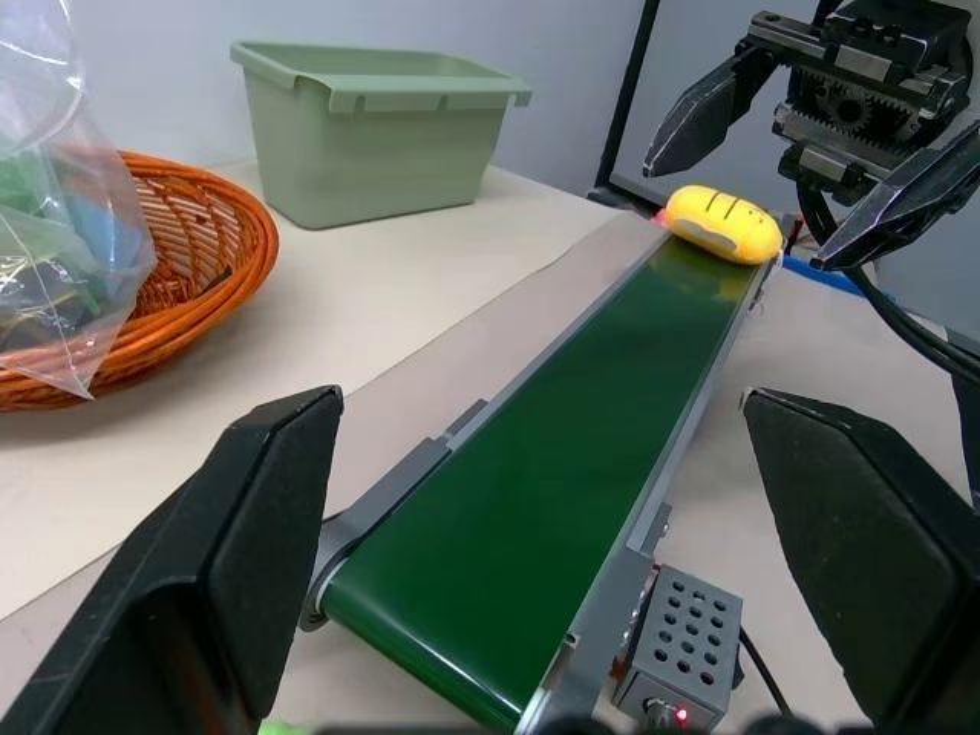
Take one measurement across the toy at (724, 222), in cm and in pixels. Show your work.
Actual span ≈ 5.2 cm
Edges: (710, 252), (736, 197)
Span in the image = √((736 − 710)² + (252 − 197)²) = 61 px
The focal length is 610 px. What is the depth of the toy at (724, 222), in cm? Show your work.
Depth = focal length × actual span / span in the image = 610 × 5.2 / 61 = 52.0 cm
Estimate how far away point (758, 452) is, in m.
0.10
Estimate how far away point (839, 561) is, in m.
0.08
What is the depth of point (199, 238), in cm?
43.7
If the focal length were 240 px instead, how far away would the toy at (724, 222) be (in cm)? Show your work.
Depth = focal length × actual span / span in the image = 240 × 5.2 / 61 = 20.5 cm
